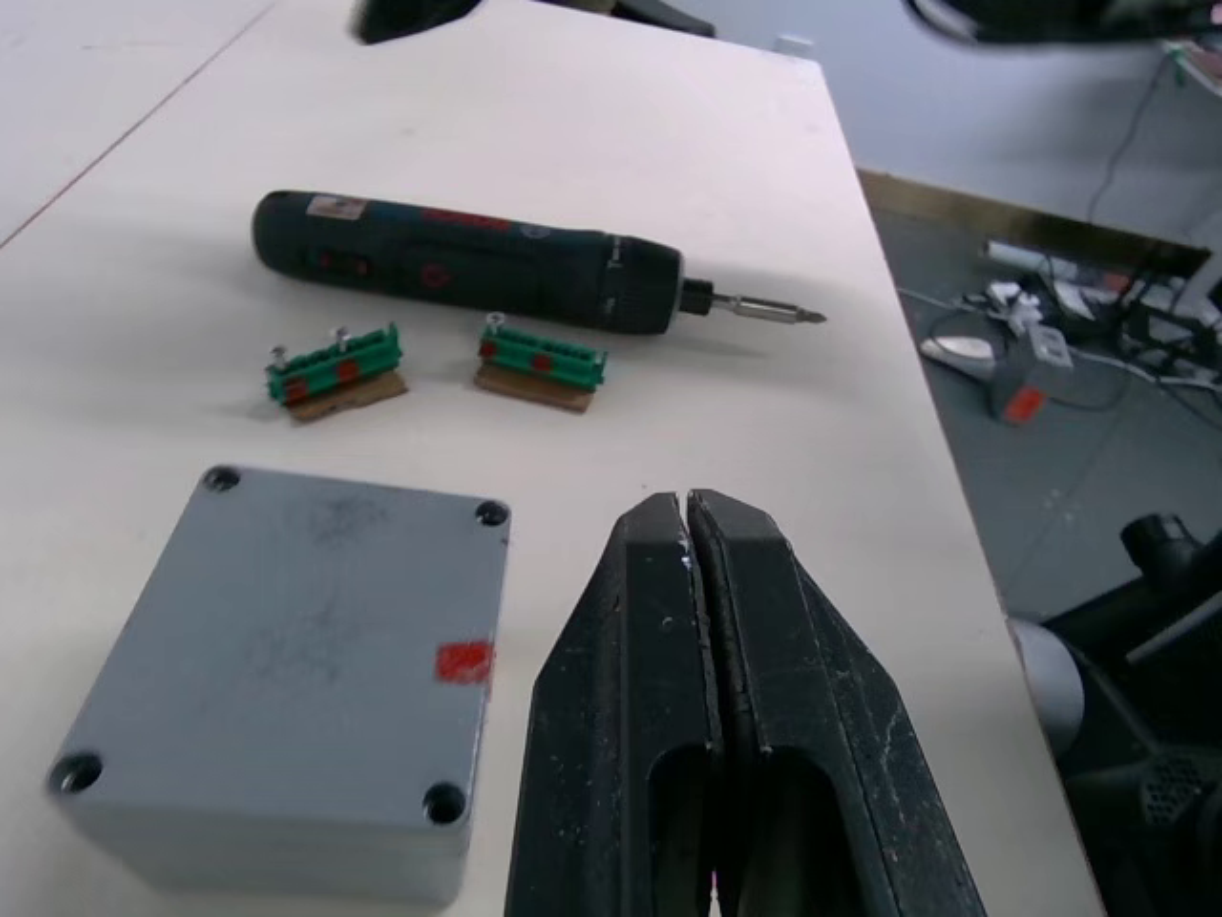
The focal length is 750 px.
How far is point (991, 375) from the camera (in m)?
1.356
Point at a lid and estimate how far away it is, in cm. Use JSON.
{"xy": [304, 652], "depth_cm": 14.5}
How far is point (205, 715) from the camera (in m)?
0.133
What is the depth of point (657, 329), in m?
0.307
